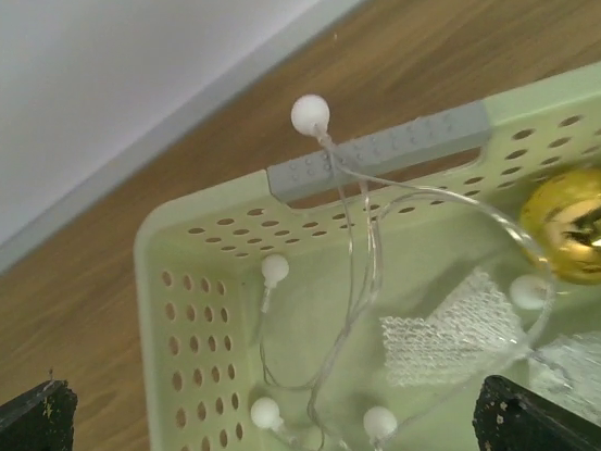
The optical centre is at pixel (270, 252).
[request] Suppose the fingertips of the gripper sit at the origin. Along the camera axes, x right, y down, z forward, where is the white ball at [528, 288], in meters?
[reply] 0.114, -0.018, 0.092
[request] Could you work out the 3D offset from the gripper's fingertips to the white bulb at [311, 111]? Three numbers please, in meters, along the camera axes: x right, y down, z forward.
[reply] 0.015, -0.088, 0.068
